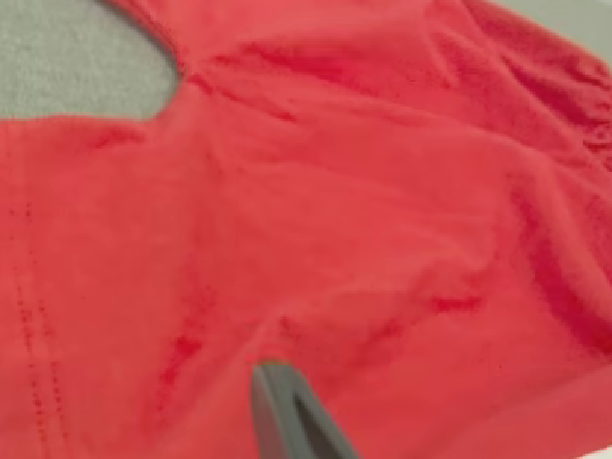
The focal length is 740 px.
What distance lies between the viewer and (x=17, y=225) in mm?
175

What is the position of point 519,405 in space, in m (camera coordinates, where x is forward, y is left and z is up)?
(0.235, -0.060, -0.051)

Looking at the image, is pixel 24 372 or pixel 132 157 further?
pixel 132 157

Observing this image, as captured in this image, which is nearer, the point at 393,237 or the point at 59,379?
the point at 59,379

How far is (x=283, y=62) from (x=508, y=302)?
0.113 meters

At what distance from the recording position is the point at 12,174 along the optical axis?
0.180 meters

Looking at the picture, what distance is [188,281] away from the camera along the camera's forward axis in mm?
194

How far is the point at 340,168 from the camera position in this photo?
10.56 inches

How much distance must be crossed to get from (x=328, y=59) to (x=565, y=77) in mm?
130

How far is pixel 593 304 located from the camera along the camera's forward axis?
0.927 ft

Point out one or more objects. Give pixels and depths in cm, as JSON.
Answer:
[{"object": "garment", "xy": [342, 225], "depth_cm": 24.8}]

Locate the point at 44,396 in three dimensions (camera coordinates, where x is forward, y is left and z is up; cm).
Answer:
(15.3, 5.6, -3.6)

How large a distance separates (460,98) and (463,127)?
0.034 meters

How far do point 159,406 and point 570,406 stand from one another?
11.8 centimetres

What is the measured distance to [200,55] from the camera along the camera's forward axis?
25.7cm

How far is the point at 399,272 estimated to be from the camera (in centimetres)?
23.7

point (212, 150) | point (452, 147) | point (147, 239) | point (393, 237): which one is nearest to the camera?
point (147, 239)

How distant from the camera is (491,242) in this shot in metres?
0.278
